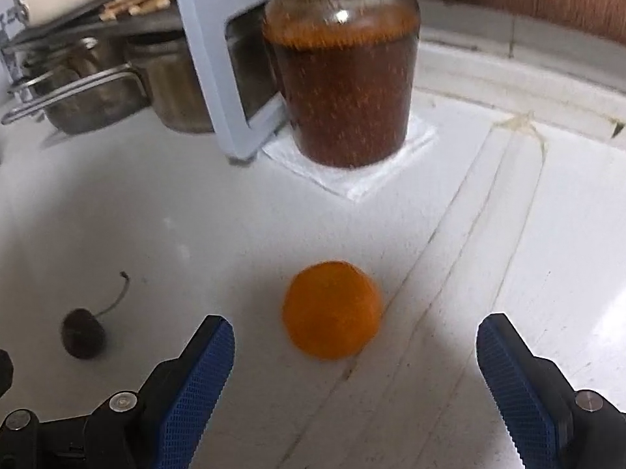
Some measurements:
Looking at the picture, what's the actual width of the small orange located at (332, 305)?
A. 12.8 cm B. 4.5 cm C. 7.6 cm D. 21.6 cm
B
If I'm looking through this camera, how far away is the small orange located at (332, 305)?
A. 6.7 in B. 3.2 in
A
